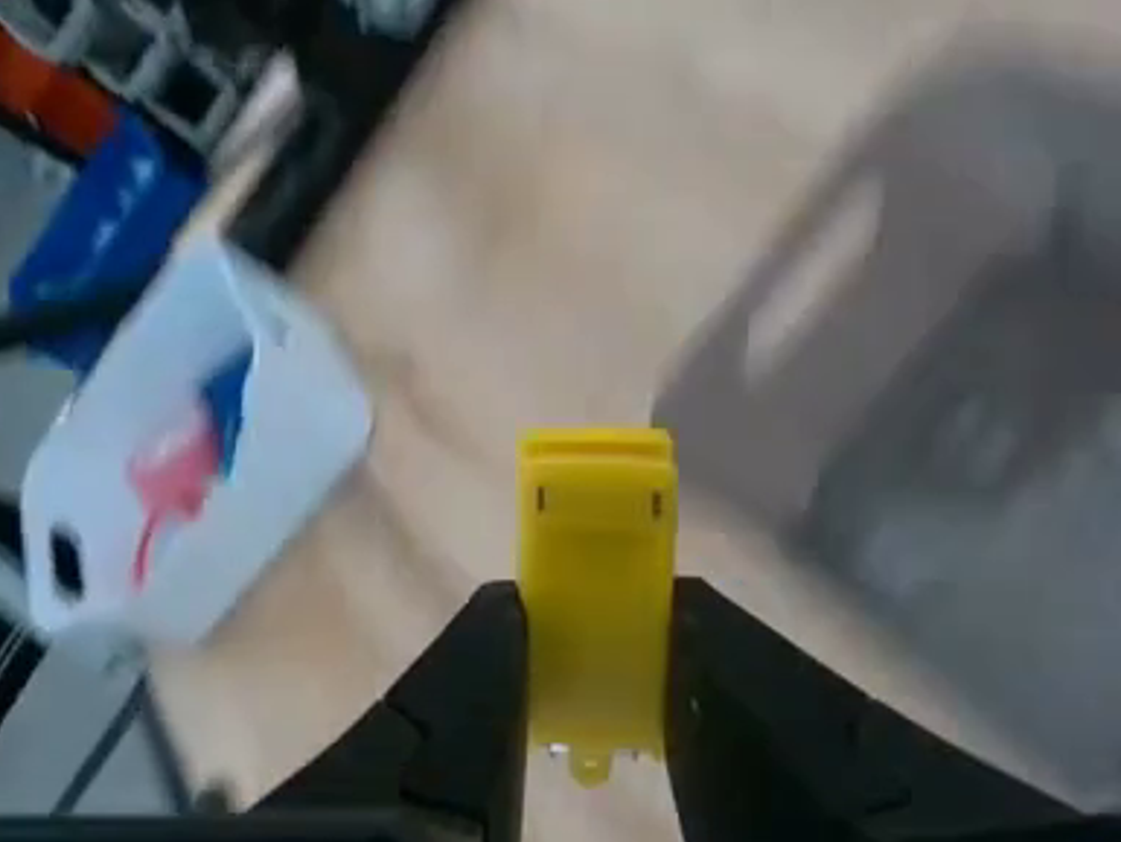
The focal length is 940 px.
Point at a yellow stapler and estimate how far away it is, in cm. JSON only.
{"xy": [598, 604], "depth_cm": 9.8}
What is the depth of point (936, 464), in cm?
29.1
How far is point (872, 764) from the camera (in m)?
0.064
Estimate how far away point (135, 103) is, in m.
2.076
